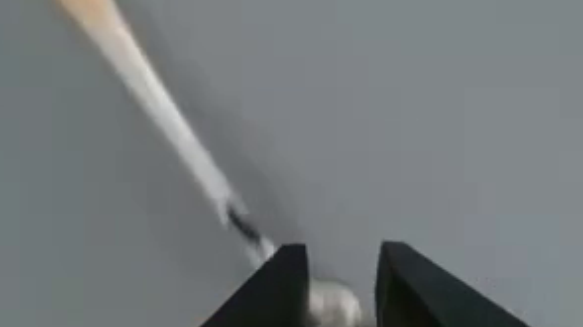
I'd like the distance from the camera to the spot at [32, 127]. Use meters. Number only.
0.152
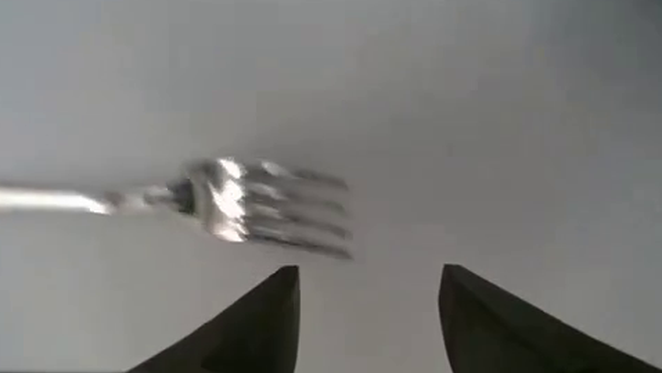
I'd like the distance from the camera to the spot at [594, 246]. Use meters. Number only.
0.141
